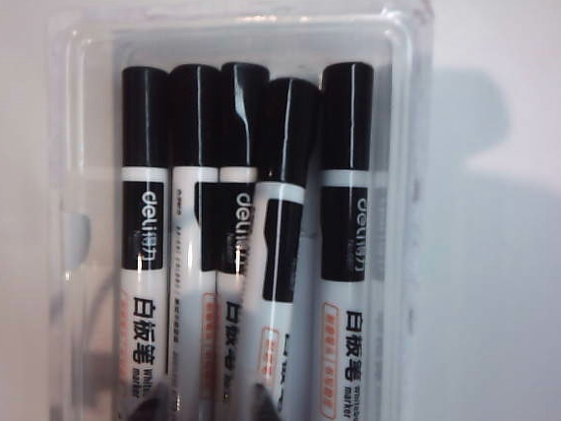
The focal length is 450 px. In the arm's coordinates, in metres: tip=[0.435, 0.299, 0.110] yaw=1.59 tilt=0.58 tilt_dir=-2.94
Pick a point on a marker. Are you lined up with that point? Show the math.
Marker: at (347, 81)
Where the gripper would land: (236, 351)
Offset right in the picture ≈ 0.031 m
Offset up in the picture ≈ 0.077 m
Picture right, in the arm's axes = (cos(yaw), sin(yaw)) = (cos(1.59), sin(1.59)) = (-0.019, 1.000)
Picture up, in the arm's axes = (-sin(yaw), cos(yaw)) = (-1.000, -0.019)
Move = offset right × picture right + offset up × picture up = 0.031 × (-0.019, 1.000) + 0.077 × (-1.000, -0.019) = (-0.078, 0.030) m
Target = tip + move = (0.435, 0.299) + (-0.078, 0.030) = (0.357, 0.329) m
Distance to move = √((-0.078)² + 0.030²) = 0.084 m
Lined up (within 0.02 m)? 0.084 ≥ 0.02, so no
